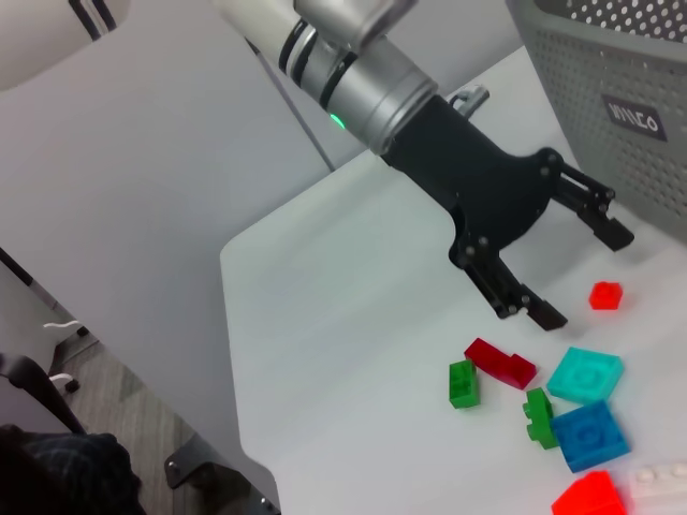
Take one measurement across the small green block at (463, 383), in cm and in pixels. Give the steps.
Real size ≈ 1.8 cm
Edges: (450, 385), (477, 382)
Size in the image = sqrt((477 - 450)^2 + (385 - 382)^2) = 27 px
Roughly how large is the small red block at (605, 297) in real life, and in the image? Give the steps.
Real size ≈ 1.7 cm
Edges: (605, 282), (605, 309)
Size in the image = 309 - 282 = 27 px
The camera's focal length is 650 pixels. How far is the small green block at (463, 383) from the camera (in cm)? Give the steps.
Depth = focal length * real size / size in the image = 650 * 1.8 / 27 = 43.3 cm
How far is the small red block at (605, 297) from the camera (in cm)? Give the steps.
Depth = focal length * real size / size in the image = 650 * 1.7 / 27 = 40.9 cm
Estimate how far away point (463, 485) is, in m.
0.38
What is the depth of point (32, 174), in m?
0.75
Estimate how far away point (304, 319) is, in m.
0.60
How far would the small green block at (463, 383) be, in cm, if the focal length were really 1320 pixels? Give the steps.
Depth = focal length * real size / size in the image = 1320 * 1.8 / 27 = 88.0 cm
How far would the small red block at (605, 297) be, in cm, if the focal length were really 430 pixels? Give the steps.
Depth = focal length * real size / size in the image = 430 * 1.7 / 27 = 27.1 cm
